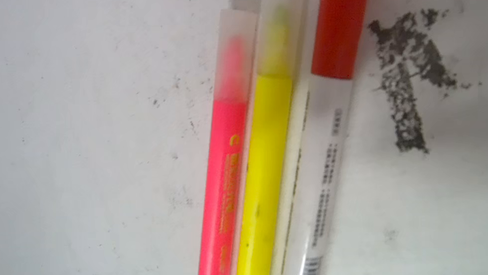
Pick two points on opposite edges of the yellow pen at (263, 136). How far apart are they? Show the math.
True size ≈ 1.5 cm
Edges: (250, 135), (286, 139)
Apparent size = √((286 − 250)² + (139 − 135)²) = 36 px
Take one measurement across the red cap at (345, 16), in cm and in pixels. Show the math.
True size ≈ 1.5 cm
Edges: (319, 12), (363, 19)
Apparent size = √((363 − 319)² + (19 − 12)²) = 45 px
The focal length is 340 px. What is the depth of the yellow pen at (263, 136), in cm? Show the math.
Distance = focal length × true size ÷ apparent size = 340 × 1.5 ÷ 36 = 14.2 cm
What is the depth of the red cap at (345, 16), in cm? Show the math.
Distance = focal length × true size ÷ apparent size = 340 × 1.5 ÷ 45 = 11.3 cm
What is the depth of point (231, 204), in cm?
15.3
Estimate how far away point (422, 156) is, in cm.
12.1
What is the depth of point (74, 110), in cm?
21.5
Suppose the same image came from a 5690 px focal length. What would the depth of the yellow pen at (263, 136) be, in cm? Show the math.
Distance = focal length × true size ÷ apparent size = 5690 × 1.5 ÷ 36 = 237.1 cm
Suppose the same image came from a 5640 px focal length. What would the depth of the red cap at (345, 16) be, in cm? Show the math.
Distance = focal length × true size ÷ apparent size = 5640 × 1.5 ÷ 45 = 188.0 cm
